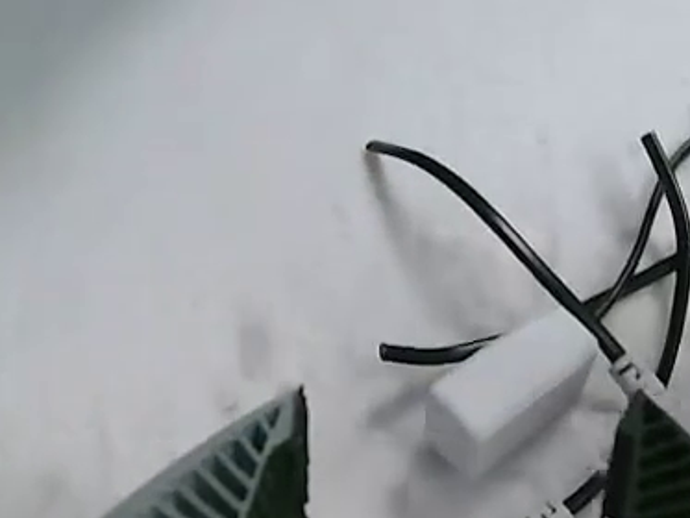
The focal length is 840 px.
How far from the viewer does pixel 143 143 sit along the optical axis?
280mm

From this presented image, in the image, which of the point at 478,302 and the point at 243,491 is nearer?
the point at 243,491

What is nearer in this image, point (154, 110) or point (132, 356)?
point (132, 356)

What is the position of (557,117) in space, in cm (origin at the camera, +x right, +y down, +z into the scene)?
(6.7, -4.4, 26.4)

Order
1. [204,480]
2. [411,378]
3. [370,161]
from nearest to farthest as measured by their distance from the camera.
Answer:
[204,480] → [411,378] → [370,161]

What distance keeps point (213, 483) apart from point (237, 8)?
0.741 feet

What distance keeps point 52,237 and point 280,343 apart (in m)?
0.09

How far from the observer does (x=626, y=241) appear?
24.5 centimetres

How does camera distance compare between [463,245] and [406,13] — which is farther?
[406,13]

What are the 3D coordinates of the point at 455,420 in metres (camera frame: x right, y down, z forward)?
(0.026, 0.038, 0.200)

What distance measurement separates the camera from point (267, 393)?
23.8 centimetres

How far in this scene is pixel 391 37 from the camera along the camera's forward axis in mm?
284

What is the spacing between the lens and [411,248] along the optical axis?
0.25 meters

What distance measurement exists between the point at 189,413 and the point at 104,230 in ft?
0.23

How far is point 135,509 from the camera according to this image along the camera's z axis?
0.331 ft

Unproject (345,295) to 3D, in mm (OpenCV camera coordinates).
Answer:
(0, 11, 248)

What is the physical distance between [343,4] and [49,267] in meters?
0.13

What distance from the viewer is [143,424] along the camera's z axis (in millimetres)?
239

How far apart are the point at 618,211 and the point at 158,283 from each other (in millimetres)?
140

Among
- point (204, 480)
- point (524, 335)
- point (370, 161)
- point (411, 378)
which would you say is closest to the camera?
point (204, 480)

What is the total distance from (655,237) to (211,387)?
0.14 meters

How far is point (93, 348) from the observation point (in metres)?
0.25

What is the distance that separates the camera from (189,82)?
0.944ft
